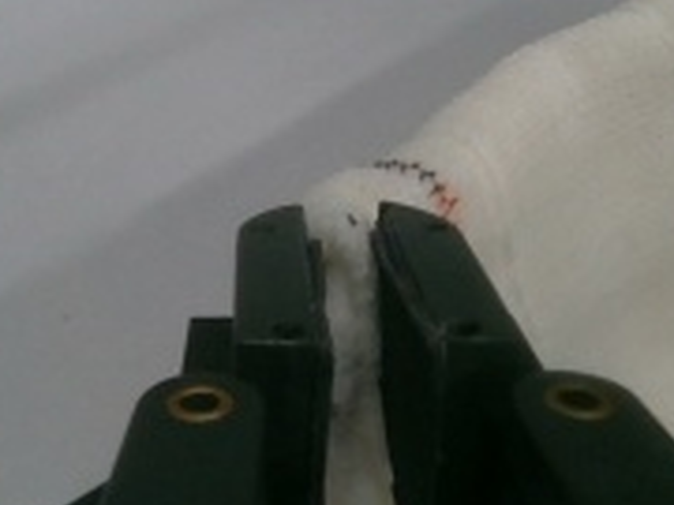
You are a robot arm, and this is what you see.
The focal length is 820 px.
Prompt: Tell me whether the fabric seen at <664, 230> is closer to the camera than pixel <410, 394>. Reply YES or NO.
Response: NO.

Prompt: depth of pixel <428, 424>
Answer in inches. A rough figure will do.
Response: About 3 inches.

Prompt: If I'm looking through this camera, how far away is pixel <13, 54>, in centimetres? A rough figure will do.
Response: The camera is 20 centimetres from pixel <13, 54>.

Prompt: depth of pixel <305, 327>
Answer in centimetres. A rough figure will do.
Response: Maybe 8 centimetres.

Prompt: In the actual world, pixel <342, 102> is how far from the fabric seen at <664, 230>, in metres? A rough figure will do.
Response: Around 0.10 metres.

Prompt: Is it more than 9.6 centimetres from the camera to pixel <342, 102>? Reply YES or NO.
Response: YES.

